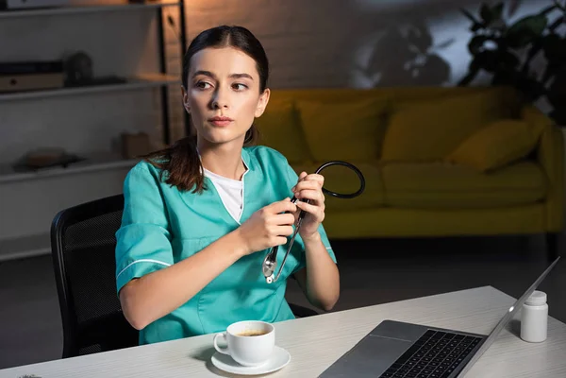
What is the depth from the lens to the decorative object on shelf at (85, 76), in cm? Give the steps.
Edges: (64, 83), (126, 78)
Physical size parallel to the image plane ≈ 33.0 cm
Size in pixels = √((126 - 64)² + (83 - 78)²) = 62 px
Focal length ≈ 840 px
Depth = focal length × physical size / size in pixels = 840 × 33.0 / 62 = 447.1 cm
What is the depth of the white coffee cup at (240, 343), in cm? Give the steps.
Edges: (213, 343), (274, 343)
Physical size parallel to the image plane ≈ 10.1 cm
Size in pixels = 274 - 213 = 61 px
Depth = focal length × physical size / size in pixels = 840 × 10.1 / 61 = 139.1 cm
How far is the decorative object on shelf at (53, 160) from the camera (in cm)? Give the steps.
Edges: (13, 167), (85, 158)
Physical size parallel to the image plane ≈ 38.5 cm
Size in pixels = √((85 - 13)² + (167 - 158)²) = 73 px
Depth = focal length × physical size / size in pixels = 840 × 38.5 / 73 = 443.0 cm
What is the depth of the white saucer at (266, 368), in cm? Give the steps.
Edges: (212, 364), (290, 357)
Physical size parallel to the image plane ≈ 13.0 cm
Size in pixels = √((290 - 212)² + (364 - 357)²) = 78 px
Depth = focal length × physical size / size in pixels = 840 × 13.0 / 78 = 140.0 cm
